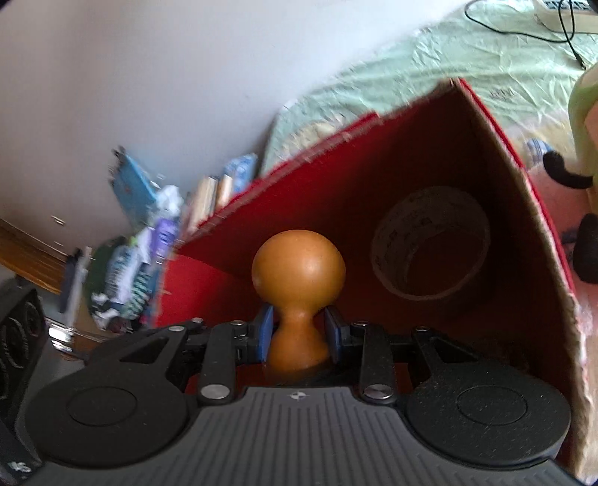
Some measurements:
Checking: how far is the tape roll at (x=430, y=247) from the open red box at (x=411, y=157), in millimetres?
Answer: 92
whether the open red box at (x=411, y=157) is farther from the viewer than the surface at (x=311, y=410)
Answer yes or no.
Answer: Yes.
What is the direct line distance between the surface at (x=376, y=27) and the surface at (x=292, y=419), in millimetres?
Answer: 557
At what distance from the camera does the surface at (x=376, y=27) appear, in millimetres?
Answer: 383
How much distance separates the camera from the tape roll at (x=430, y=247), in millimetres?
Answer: 220
